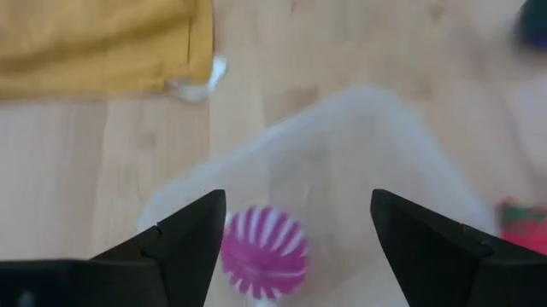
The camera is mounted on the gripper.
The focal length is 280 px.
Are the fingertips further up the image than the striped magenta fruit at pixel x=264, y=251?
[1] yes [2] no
1
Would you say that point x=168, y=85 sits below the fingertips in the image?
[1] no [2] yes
1
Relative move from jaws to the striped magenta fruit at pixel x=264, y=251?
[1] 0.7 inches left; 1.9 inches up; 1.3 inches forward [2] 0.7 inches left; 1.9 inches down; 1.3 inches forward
2
